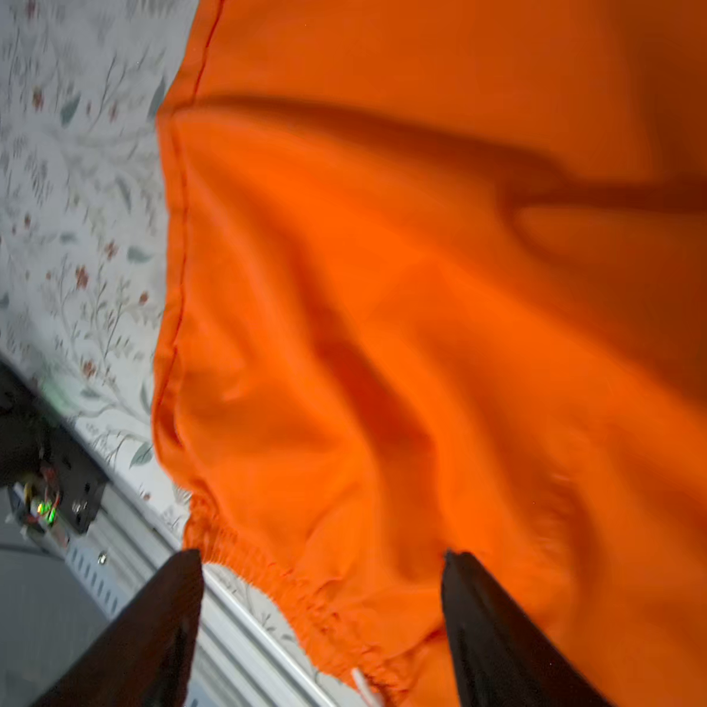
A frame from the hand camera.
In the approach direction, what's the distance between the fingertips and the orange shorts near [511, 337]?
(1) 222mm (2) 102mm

2

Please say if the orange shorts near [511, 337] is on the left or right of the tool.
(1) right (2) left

1

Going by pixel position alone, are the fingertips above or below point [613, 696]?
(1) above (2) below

1

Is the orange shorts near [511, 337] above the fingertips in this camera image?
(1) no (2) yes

2

